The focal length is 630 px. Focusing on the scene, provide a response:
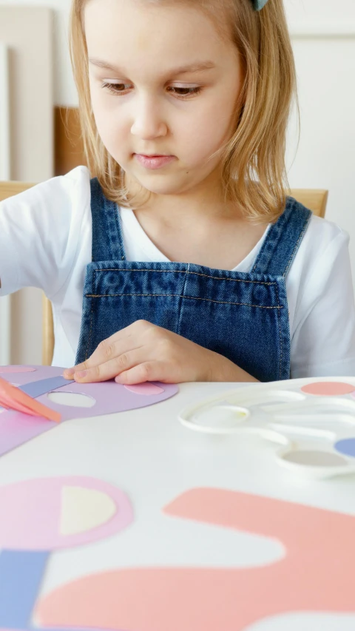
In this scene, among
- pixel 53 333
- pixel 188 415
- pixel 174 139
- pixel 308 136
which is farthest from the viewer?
pixel 308 136

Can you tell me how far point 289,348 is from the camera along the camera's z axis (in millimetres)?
685

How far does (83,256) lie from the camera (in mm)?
688

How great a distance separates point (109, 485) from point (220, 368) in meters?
0.31

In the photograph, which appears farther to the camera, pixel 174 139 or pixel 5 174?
pixel 5 174

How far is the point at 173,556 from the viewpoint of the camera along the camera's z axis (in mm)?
203

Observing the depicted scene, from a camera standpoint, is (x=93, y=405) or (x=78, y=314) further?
(x=78, y=314)

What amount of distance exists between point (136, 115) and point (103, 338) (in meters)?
0.23

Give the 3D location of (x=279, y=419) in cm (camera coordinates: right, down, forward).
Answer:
(6, 6, 37)

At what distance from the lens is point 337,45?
4.03ft

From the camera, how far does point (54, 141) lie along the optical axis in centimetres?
133

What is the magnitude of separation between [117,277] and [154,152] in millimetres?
136

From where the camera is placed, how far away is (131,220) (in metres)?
0.73

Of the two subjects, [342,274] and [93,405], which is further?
[342,274]

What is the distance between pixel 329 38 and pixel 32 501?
3.98 ft

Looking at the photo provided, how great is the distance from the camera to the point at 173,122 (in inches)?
22.7

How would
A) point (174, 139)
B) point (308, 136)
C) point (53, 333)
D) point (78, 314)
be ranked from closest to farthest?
point (174, 139) → point (78, 314) → point (53, 333) → point (308, 136)

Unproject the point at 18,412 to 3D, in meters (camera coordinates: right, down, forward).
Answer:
(-0.09, 0.06, 0.36)

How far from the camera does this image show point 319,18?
1.23 metres

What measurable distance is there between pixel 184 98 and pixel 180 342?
0.22 m

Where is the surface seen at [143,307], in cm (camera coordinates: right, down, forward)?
(-3, -1, 66)

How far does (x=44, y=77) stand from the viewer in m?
1.28

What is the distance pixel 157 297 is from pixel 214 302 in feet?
0.20
